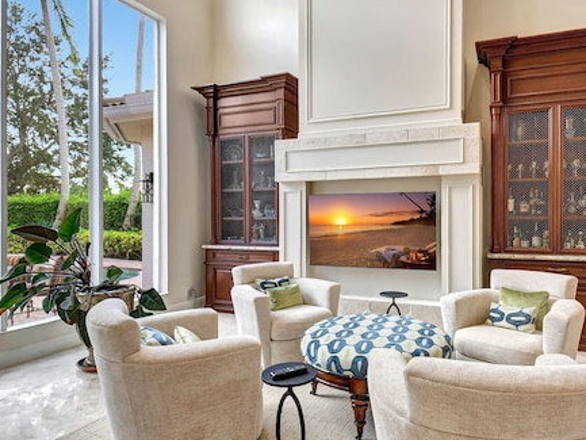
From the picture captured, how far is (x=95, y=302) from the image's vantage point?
3.65m

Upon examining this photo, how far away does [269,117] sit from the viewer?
5.68 m

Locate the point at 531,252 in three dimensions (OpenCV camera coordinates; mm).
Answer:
(2398, 326, 4190)

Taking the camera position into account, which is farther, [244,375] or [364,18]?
[364,18]

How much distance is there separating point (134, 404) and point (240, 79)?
5154 millimetres

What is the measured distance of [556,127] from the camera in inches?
163

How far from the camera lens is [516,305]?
3.18m

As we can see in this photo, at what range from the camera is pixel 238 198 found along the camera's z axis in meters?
5.96

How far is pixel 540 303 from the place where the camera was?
10.2 ft

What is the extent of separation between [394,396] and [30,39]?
4.70m

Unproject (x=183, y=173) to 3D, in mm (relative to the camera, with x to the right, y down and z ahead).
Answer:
(-1430, -599, 5989)

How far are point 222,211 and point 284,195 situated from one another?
1.08 meters

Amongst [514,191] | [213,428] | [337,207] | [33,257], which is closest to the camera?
[213,428]

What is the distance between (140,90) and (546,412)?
18.7 feet

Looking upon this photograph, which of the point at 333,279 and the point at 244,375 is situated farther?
the point at 333,279

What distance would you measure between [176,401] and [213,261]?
3.96 m

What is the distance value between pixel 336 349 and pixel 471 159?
271 cm

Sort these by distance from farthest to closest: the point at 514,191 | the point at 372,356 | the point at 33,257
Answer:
the point at 514,191
the point at 33,257
the point at 372,356

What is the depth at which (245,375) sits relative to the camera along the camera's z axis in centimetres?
220

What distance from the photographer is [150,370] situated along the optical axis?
202 centimetres

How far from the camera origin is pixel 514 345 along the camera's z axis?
2775 millimetres

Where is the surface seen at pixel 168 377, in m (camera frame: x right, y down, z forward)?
(-0.57, 0.72, 2.03)

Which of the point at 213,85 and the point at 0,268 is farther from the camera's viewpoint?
the point at 213,85
